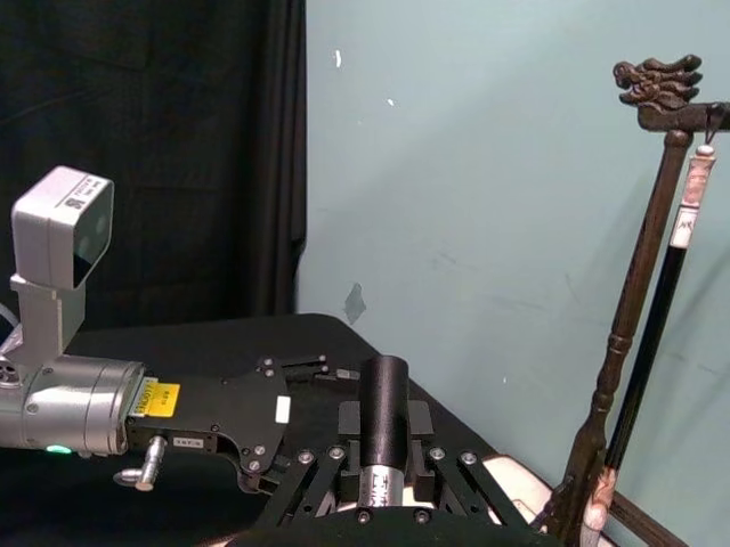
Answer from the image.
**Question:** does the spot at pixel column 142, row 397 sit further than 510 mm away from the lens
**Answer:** No

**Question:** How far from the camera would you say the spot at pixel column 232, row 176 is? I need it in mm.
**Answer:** About 891 mm

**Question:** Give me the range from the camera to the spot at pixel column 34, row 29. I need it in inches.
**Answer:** About 25.3 in

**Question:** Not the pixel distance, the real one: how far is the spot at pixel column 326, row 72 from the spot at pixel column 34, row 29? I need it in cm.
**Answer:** About 44.9 cm

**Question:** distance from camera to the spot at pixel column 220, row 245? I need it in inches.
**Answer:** About 36.1 in

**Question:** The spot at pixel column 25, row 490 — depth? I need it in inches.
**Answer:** About 14.3 in

